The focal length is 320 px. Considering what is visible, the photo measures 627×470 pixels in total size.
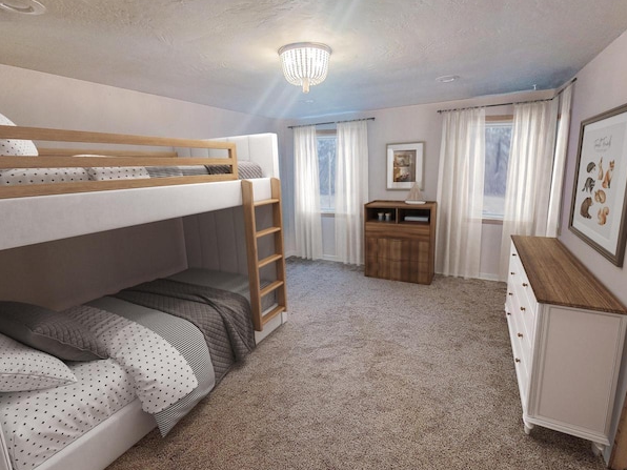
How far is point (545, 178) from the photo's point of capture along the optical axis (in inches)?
137

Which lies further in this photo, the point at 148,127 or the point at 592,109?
the point at 148,127

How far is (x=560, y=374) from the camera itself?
1.64 metres

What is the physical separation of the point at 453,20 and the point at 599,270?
5.45 feet

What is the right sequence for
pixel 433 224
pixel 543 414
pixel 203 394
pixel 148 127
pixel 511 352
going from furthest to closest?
pixel 433 224 > pixel 148 127 > pixel 511 352 > pixel 203 394 > pixel 543 414

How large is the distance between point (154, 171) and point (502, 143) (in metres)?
3.76

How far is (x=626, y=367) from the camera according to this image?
1504mm

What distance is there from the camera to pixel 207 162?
2241 mm

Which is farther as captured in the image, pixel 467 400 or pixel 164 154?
pixel 164 154

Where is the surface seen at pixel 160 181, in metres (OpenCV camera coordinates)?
(-0.91, -0.32, 1.94)

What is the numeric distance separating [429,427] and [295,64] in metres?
2.32

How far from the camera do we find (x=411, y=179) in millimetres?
4386

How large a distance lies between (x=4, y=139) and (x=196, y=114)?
2.50 metres

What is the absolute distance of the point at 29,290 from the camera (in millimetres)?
2414

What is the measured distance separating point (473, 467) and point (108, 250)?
3.14 meters

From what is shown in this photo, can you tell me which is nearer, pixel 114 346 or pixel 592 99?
pixel 114 346

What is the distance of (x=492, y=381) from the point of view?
2.21 m

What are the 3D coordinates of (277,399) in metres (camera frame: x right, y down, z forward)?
(-0.24, 1.09, 2.13)

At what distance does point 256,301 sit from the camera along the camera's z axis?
8.76ft

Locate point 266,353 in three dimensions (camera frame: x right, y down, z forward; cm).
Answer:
(-39, 98, 266)

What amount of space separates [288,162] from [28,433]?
4.36 meters

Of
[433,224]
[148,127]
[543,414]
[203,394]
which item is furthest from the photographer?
[433,224]

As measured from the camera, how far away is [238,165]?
2709 mm
